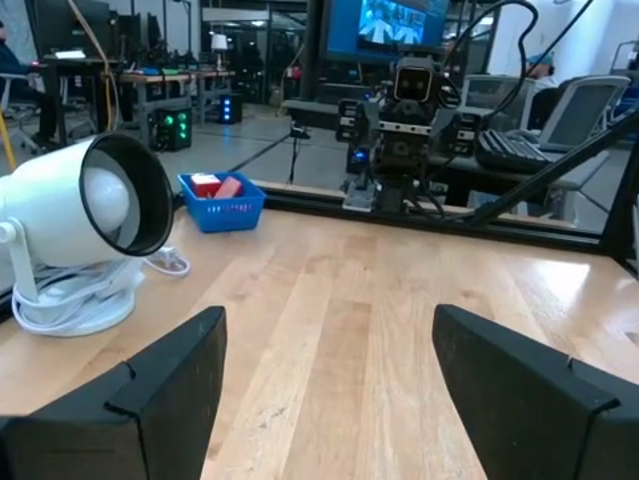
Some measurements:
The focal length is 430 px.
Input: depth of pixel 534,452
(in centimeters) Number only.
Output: 7.2
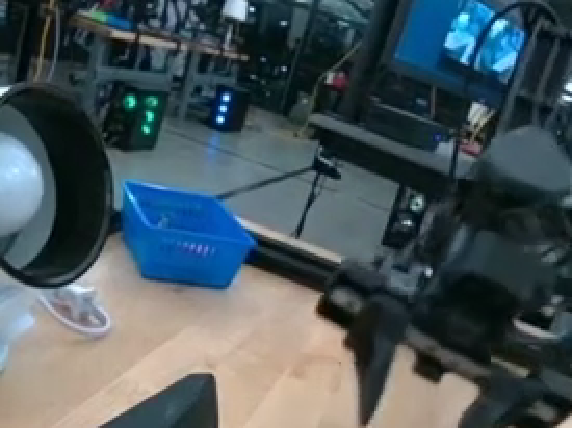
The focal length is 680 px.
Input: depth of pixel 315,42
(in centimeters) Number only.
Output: 483.2
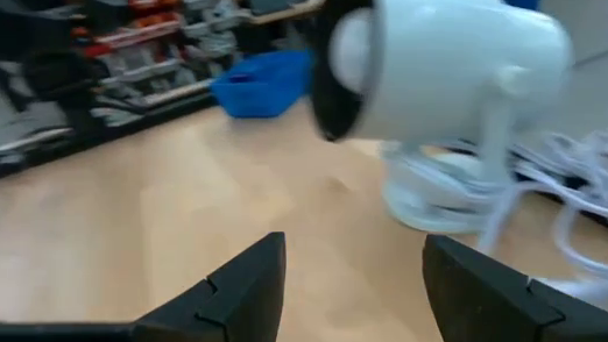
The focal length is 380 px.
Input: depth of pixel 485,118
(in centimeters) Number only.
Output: 22.6
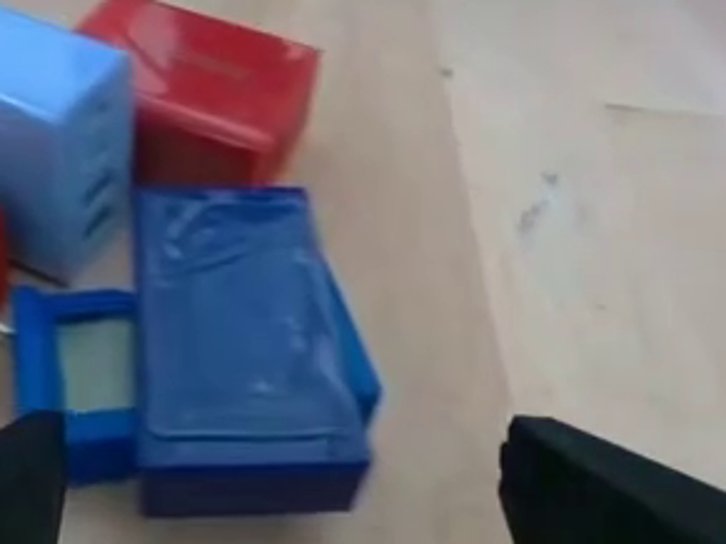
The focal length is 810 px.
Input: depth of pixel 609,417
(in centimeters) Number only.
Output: 17.4
